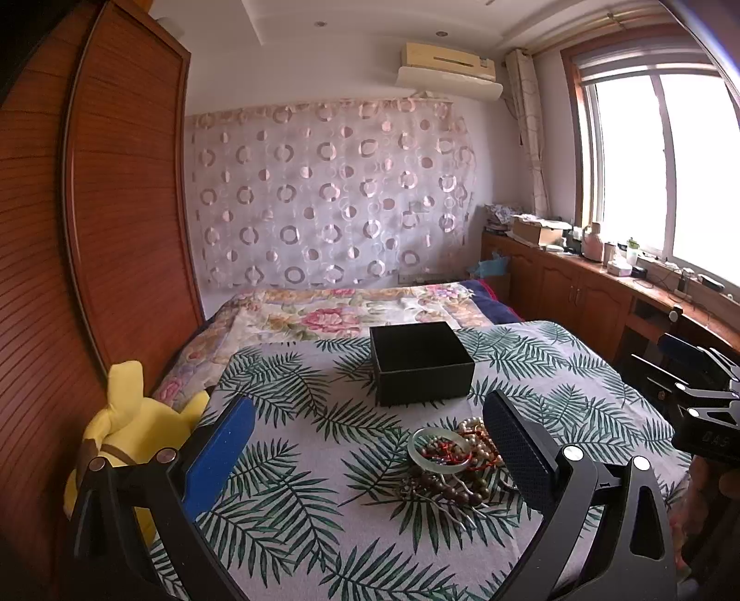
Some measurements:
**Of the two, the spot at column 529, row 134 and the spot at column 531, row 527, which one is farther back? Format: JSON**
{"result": "spot at column 529, row 134"}

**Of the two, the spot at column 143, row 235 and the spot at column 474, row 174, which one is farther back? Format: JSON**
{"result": "spot at column 474, row 174"}

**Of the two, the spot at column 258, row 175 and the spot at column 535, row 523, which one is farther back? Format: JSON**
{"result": "spot at column 258, row 175"}

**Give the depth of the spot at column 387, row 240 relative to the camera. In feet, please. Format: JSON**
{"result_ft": 7}

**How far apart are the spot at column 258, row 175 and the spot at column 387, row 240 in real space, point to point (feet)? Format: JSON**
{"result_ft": 4}

